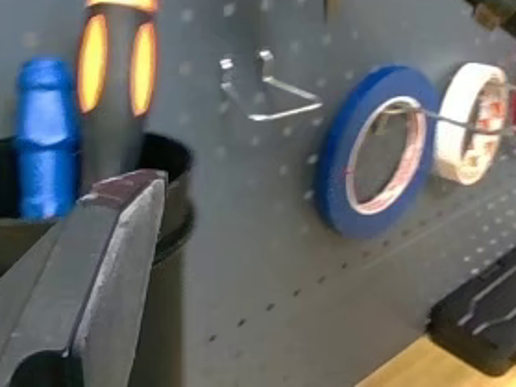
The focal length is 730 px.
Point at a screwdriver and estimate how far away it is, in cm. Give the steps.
Pixel: (119, 41)
Opposite edges: (76, 87), (154, 87)
Size in pixels = 154 - 76 = 78 px
Real size ≈ 2.5 cm
Distance = focal length · real size / size in pixels = 730 · 2.5 / 78 = 23.4 cm
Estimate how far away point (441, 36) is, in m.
0.487
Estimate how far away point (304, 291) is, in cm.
45.4
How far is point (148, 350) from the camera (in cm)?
22.5
